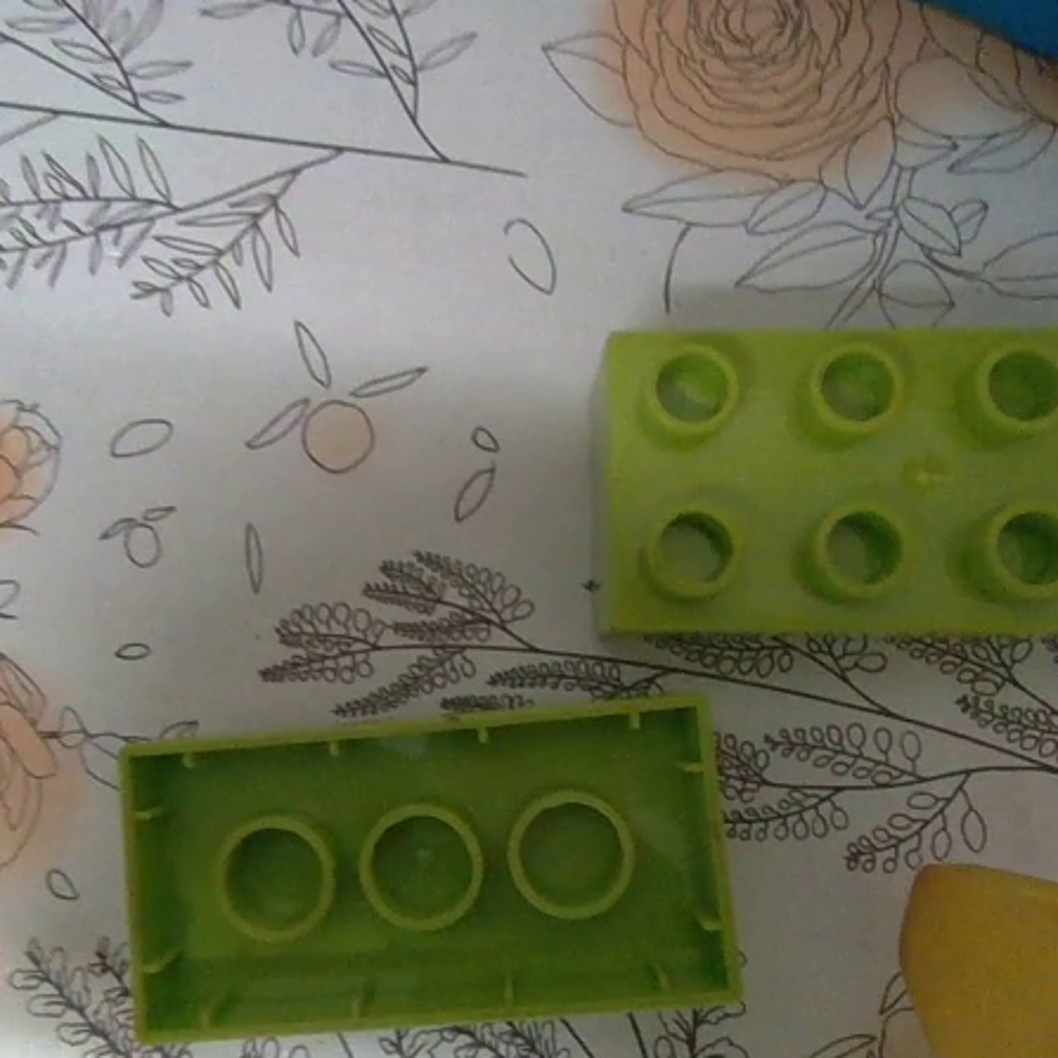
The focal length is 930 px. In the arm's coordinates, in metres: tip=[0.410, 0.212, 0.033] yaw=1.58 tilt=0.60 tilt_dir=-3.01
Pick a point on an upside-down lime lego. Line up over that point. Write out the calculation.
Upside-down lime lego: pixel (427, 895)
Where the gripper would land: (453, 905)
Gap right in the picture ≈ -0.003 m
Gap up in the picture ≈ 0.001 m
Picture right, in the arm's axes = (cos(yaw), sin(yaw)) = (cos(1.58), sin(1.58)) = (-0.009, 1.000)
Picture up, in the arm's axes = (-sin(yaw), cos(yaw)) = (-1.000, -0.009)
Move = gap right × picture right + gap up × picture up = -0.003 × (-0.009, 1.000) + 0.001 × (-1.000, -0.009) = (-0.001, -0.003) m
Goal = tip + move = (0.410, 0.212) + (-0.001, -0.003) = (0.409, 0.209) m
Length of the move = √((-0.001)² + (-0.003)²) = 0.003 m
Already lined up (within 0.02 m)? 0.003 < 0.02, so yes
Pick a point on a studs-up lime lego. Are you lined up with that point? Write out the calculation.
Studs-up lime lego: pixel (893, 510)
Where the gripper would land: (453, 905)
Gap right in the picture ≈ 0.044 m
Gap up in the picture ≈ 0.040 m
Picture right, in the arm's axes = (cos(yaw), sin(yaw)) = (cos(1.58), sin(1.58)) = (-0.009, 1.000)
Picture up, in the arm's axes = (-sin(yaw), cos(yaw)) = (-1.000, -0.009)
Move = gap right × picture right + gap up × picture up = 0.044 × (-0.009, 1.000) + 0.040 × (-1.000, -0.009) = (-0.040, 0.044) m
Goal = tip + move = (0.410, 0.212) + (-0.040, 0.044) = (0.370, 0.256) m
Length of the move = √((-0.040)² + 0.044²) = 0.059 m
Lined up (within 0.02 m)? 0.059 ≥ 0.02, so no
